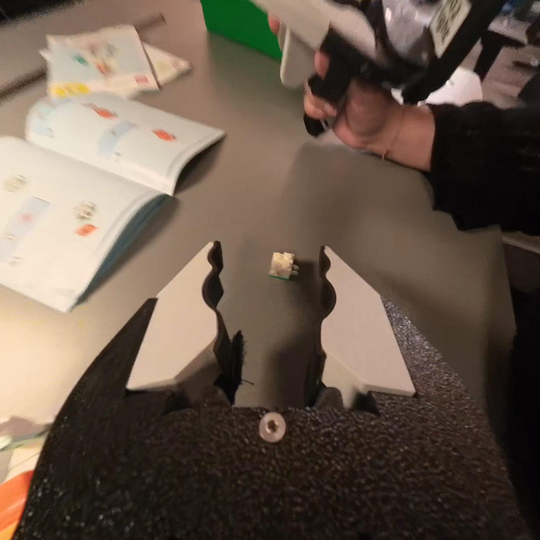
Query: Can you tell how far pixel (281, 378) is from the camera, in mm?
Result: 152mm
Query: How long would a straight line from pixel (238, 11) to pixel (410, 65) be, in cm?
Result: 35.7cm
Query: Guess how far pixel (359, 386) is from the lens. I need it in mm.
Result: 62mm
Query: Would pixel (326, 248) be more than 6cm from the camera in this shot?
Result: yep
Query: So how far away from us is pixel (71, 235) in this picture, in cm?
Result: 17.8cm
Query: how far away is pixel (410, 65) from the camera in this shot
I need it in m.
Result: 0.179m
